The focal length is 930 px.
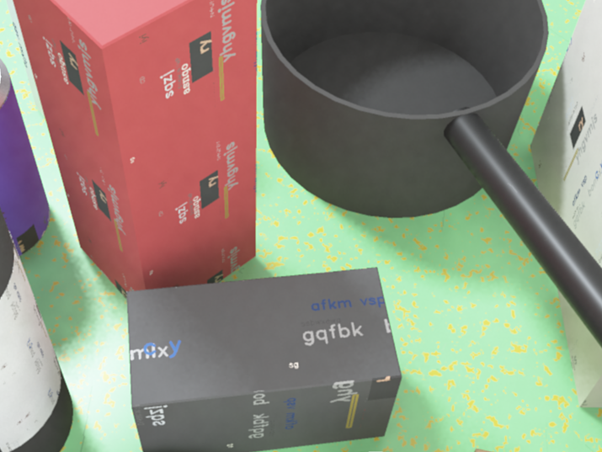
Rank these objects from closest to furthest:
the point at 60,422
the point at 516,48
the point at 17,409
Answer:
the point at 17,409
the point at 60,422
the point at 516,48

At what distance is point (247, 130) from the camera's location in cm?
45.6

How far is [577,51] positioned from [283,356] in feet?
0.81

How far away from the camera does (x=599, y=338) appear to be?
406 mm

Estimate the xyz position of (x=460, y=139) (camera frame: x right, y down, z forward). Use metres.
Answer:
(0.085, -0.046, 0.496)

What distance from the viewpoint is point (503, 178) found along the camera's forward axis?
0.47 m

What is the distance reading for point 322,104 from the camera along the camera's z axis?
0.51 meters

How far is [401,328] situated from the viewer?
1.748 feet

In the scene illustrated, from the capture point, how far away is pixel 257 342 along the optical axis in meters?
0.44

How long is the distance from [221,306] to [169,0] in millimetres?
156

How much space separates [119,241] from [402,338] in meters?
0.17

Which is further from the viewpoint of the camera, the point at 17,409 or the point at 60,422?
the point at 60,422

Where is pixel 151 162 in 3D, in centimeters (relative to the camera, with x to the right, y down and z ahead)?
(-6.7, -2.8, 41.8)

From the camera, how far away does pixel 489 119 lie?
51.8 centimetres

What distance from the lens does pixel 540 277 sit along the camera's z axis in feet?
1.83

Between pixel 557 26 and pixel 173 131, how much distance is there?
14.96 inches

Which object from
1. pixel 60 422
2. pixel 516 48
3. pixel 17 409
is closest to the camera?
pixel 17 409

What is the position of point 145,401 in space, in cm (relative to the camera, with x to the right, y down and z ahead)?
(-7.1, 8.0, 42.2)

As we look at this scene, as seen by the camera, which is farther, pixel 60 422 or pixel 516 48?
pixel 516 48

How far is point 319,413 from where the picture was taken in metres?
0.46

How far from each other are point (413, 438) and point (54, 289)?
221mm

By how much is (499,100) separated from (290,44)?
0.582 ft
